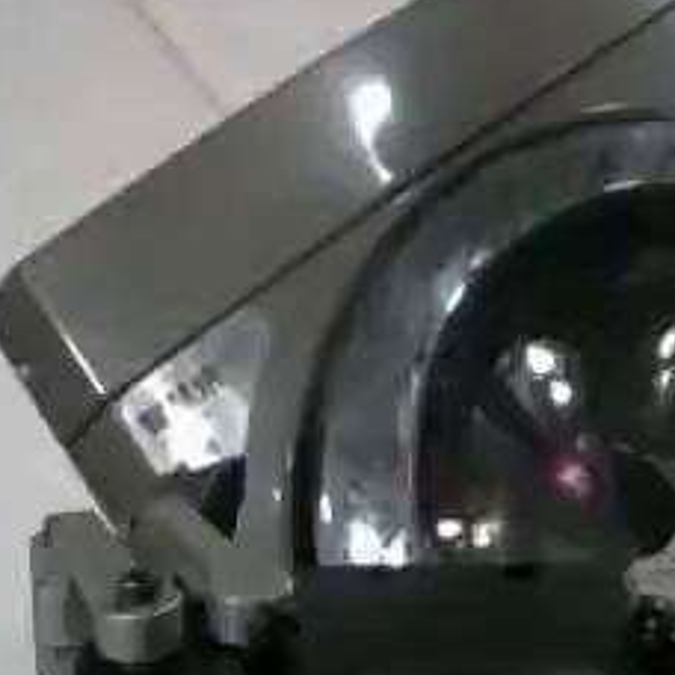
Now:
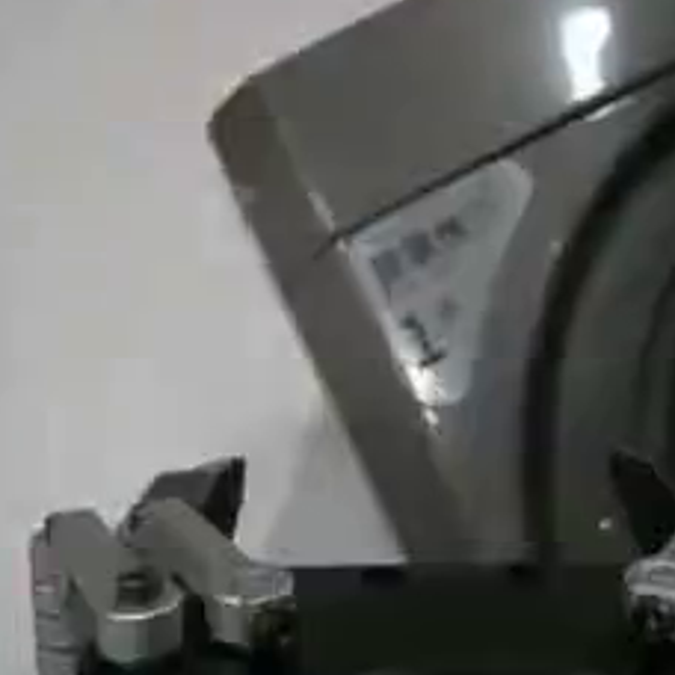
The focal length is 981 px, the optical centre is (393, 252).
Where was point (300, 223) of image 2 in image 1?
[75, 393]
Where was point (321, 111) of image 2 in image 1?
[79, 287]
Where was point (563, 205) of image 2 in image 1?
[303, 340]
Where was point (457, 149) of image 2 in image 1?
[205, 304]
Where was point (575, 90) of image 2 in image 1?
[302, 235]
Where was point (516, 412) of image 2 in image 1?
[285, 532]
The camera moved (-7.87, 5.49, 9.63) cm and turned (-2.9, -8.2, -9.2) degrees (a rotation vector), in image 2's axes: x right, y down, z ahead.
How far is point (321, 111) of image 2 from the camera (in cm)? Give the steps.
Same point in image 1: (79, 287)
Lens distortion: small
With the camera's turn undone = (79, 287) rotated by (2.9, 8.2, 9.2) degrees = (230, 199)
Disparity in x = 230 - 321 = -91 px
Pixels from centre = 230 - 393 = -163 px
Depth = (focal length * move right - pixels from centre * move ahead) / disparity = (981 * (-7.87) - (-163) * 9.63) / (-91) = (-7720.47 - (-1569.69)) / (-91) = -6150.78 / (-91) = 67.6 cm
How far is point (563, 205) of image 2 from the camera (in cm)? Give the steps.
Same point in image 1: (303, 340)
Lens distortion: small
With the camera's turn undone = (303, 340) rotated by (2.9, 8.2, 9.2) degrees = (434, 286)
Disparity in x = 434 - 563 = -129 px
Pixels from centre = 434 - 393 = 41 px
Depth = (focal length * move right - pixels from centre * move ahead) / disparity = (981 * (-7.87) - 41 * 9.63) / (-129) = (-7720.47 - 394.83) / (-129) = -8115.3 / (-129) = 62.9 cm
